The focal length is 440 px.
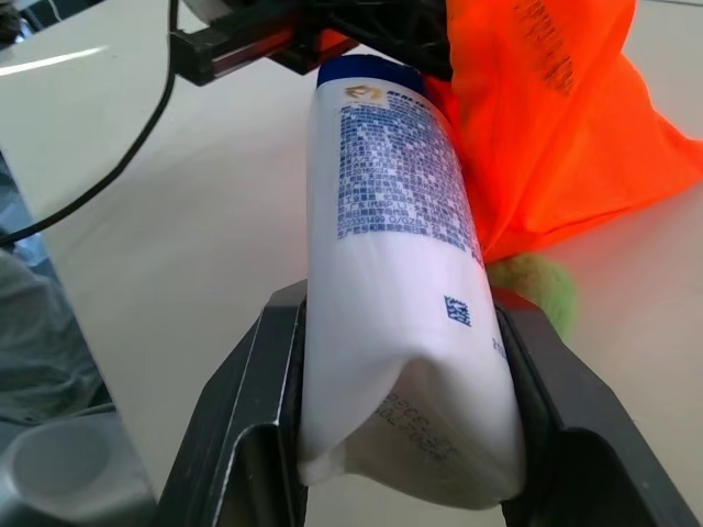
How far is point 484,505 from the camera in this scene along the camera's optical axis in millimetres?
65

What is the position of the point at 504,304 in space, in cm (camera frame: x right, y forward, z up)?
(2.7, 7.5, -0.7)

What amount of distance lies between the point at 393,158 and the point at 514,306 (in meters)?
0.034

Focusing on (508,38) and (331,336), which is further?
(508,38)

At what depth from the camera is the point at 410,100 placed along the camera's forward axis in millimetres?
98

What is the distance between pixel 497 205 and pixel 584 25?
42 mm

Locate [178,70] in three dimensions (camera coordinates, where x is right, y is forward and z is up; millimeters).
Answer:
(-46, 117, 53)

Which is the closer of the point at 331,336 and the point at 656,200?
the point at 331,336

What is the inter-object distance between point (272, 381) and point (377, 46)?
4.15 inches

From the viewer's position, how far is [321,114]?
97 mm

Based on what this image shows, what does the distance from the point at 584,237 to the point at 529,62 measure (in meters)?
0.091

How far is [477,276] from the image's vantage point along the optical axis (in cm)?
7.0

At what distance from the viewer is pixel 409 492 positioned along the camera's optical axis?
0.231 feet

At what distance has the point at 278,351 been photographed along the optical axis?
0.066m

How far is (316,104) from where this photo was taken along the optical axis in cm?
10.3

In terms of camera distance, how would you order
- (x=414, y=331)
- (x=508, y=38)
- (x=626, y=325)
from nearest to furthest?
(x=414, y=331)
(x=508, y=38)
(x=626, y=325)

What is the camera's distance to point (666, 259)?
0.153 metres

